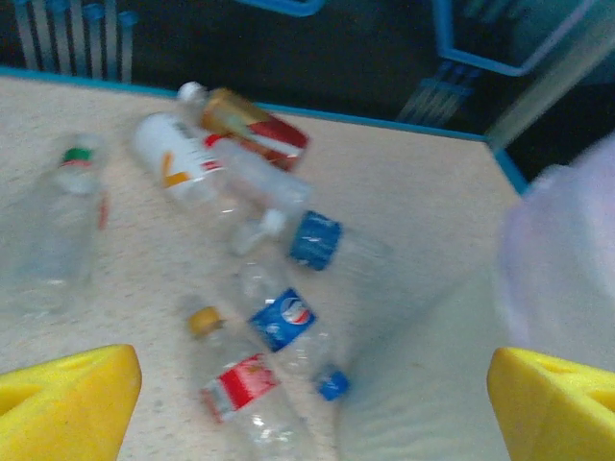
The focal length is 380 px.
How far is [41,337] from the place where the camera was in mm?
318

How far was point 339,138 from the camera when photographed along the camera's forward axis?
0.640m

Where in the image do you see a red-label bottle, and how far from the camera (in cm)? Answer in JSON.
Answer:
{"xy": [240, 384], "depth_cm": 30.1}

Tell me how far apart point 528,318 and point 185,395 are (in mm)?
289

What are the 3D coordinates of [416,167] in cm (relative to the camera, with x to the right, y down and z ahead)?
(19.8, -11.3, 67.9)

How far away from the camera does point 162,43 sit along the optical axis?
19.72 inches

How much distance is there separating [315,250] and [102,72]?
0.387 m

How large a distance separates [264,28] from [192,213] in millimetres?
289

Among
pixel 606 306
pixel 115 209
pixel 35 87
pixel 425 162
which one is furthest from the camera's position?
pixel 425 162

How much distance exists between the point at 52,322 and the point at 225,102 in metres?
0.314

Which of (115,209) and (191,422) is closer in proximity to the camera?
(191,422)

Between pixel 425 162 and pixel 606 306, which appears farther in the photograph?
pixel 425 162

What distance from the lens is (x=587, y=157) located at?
174 mm

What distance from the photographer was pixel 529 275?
0.565ft

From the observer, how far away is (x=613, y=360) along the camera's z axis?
5.36 inches

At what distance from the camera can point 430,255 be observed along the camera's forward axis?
56.2 cm

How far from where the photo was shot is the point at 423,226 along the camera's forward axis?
594 mm

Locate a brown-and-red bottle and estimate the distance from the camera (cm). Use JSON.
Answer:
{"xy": [255, 120], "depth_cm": 48.1}

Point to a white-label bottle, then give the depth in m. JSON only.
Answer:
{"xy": [173, 158], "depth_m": 0.402}

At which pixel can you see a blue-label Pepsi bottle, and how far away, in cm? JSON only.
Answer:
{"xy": [286, 322], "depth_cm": 35.3}

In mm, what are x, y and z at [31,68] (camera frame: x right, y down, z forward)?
(-357, -209, 479)
